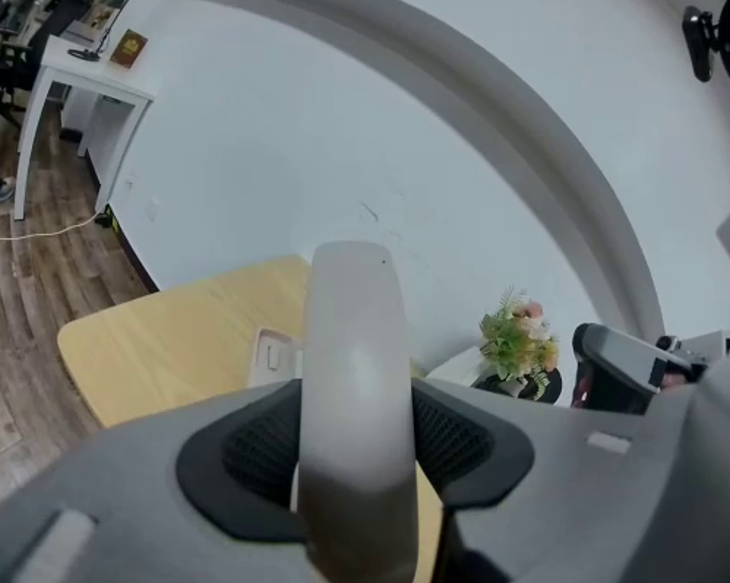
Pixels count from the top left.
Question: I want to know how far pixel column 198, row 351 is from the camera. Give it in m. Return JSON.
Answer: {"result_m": 0.251}

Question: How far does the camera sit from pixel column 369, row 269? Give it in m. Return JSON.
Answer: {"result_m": 0.110}

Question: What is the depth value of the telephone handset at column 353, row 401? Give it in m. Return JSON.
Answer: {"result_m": 0.083}

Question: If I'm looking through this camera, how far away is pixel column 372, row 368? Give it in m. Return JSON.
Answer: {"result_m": 0.087}

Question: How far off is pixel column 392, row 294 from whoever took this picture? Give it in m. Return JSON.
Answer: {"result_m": 0.107}

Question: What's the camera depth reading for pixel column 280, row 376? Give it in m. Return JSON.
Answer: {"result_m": 0.254}

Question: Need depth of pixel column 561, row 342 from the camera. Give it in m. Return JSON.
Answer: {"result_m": 0.650}

